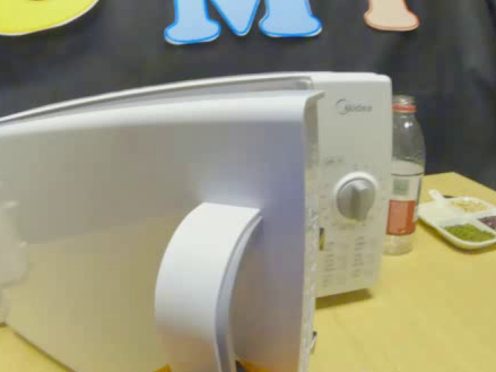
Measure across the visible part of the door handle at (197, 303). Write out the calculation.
Physical span ~ 2.4 cm
Endpoints: (154, 297), (231, 308)
Apparent span = sqrt((231 - 154)**2 + (308 - 297)**2) = 78 px
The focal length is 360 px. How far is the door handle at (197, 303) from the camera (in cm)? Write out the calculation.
Depth = focal length * physical span / apparent span = 360 * 2.4 / 78 = 11.1 cm
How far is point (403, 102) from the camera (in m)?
0.38
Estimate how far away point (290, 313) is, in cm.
13.3
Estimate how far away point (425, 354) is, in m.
0.29
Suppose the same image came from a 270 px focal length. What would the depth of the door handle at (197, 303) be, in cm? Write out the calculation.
Depth = focal length * physical span / apparent span = 270 * 2.4 / 78 = 8.3 cm
